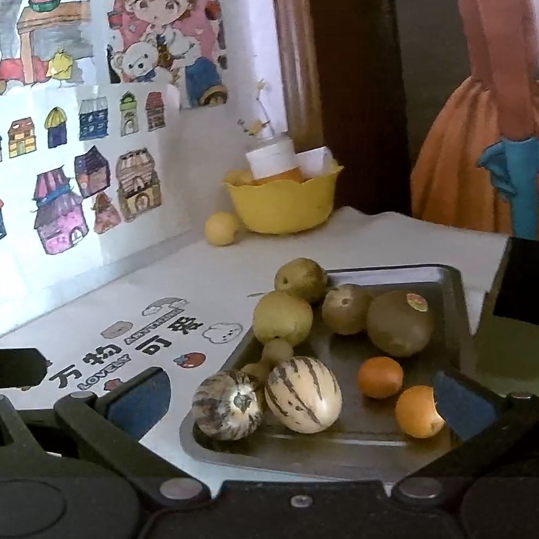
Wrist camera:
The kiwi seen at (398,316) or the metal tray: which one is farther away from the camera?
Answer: The kiwi.
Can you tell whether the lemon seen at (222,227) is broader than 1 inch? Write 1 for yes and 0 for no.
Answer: 1
